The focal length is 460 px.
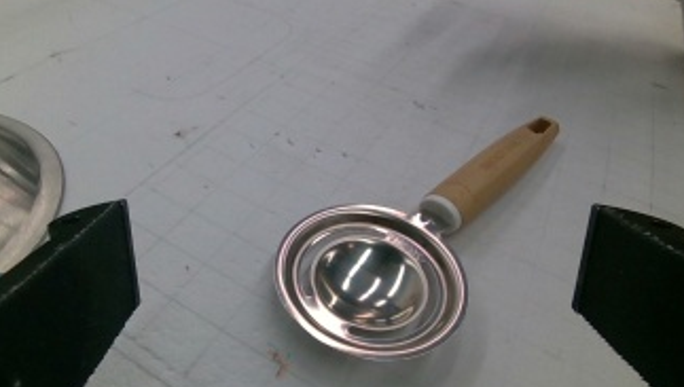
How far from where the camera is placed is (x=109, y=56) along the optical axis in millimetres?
287

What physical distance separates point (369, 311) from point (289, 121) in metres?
0.13

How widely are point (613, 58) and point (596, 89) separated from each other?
68mm

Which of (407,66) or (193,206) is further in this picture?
(407,66)

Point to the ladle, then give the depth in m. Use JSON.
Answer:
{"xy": [371, 282], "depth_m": 0.181}

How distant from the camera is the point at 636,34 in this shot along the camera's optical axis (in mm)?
433

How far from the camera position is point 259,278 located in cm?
18.3

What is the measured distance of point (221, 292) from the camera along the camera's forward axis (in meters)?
0.18

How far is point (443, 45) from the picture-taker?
14.31 inches

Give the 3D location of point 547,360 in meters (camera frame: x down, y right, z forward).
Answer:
(0.063, 0.076, 0.177)

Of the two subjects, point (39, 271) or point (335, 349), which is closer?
point (39, 271)

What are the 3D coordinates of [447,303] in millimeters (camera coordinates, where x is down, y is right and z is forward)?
(42, 40, 178)

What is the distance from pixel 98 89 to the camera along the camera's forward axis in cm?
26.0

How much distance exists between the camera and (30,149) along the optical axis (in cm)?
21.3

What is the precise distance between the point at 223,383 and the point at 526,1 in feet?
1.50

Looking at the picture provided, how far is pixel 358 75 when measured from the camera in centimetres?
31.2

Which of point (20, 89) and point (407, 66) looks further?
point (407, 66)

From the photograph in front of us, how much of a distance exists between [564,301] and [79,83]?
27.9cm
